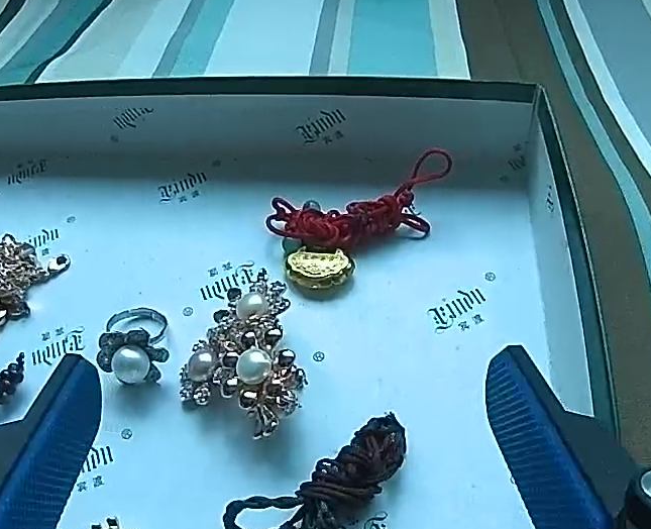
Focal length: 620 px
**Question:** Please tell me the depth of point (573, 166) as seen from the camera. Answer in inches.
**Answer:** 9.1 in

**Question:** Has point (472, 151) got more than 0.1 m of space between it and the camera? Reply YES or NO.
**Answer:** YES

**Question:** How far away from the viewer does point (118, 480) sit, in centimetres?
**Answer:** 15.8 cm

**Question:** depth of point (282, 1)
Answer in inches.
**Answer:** 12.4 in

